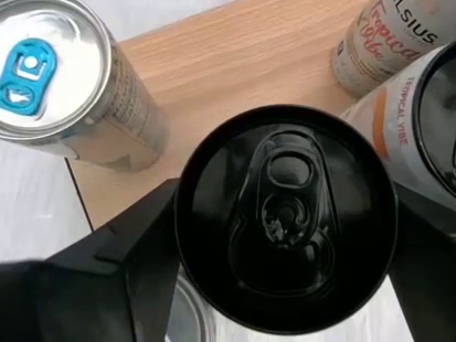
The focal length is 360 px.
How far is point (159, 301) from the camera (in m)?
0.080
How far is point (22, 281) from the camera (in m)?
0.039
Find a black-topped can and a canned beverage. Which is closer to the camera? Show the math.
Black-topped can: at (285, 200), depth ~ 9.2 cm
Canned beverage: at (44, 86), depth ~ 11.6 cm
Comparison: 9.2 < 11.6
Answer: black-topped can
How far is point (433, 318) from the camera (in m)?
0.075
